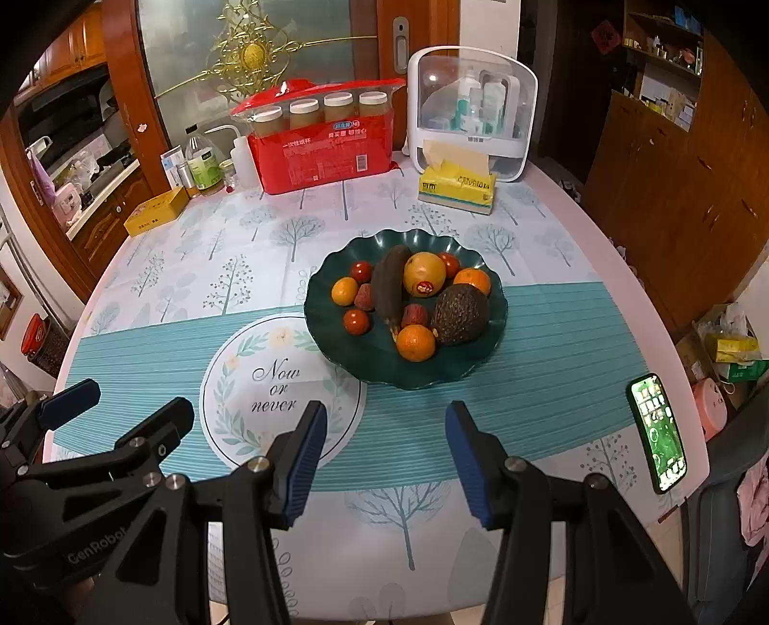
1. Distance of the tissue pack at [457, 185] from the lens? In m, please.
0.456 m
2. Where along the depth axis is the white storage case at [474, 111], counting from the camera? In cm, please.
48.1 cm
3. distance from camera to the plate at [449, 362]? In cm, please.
30.3 cm
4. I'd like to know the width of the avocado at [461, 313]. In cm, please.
6.1 cm
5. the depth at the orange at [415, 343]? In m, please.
0.292 m
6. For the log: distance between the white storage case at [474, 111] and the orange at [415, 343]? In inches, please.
21.4 in
